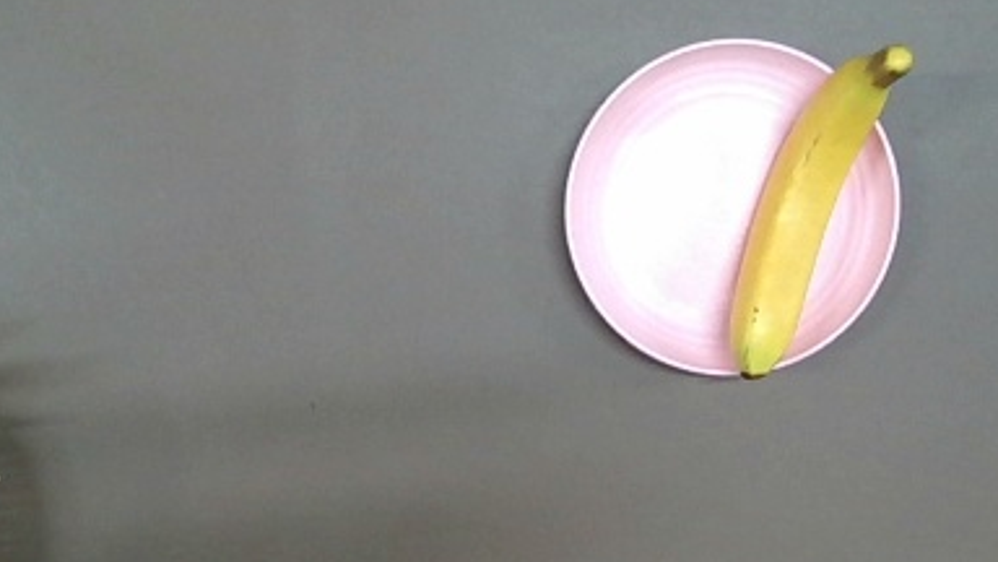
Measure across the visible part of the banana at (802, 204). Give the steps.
Physical size ≈ 18.1 cm
Opposite edges: (736, 358), (868, 55)
Apparent size = √((868 − 736)² + (358 − 55)²) = 331 px
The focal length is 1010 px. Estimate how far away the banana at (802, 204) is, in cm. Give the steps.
Distance = focal length × physical size ÷ apparent size = 1010 × 18.1 ÷ 331 = 55.2 cm
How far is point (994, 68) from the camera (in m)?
0.603
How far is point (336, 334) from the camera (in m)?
0.634
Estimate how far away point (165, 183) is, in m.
0.627
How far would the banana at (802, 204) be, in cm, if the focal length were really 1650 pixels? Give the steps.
Distance = focal length × physical size ÷ apparent size = 1650 × 18.1 ÷ 331 = 90.2 cm
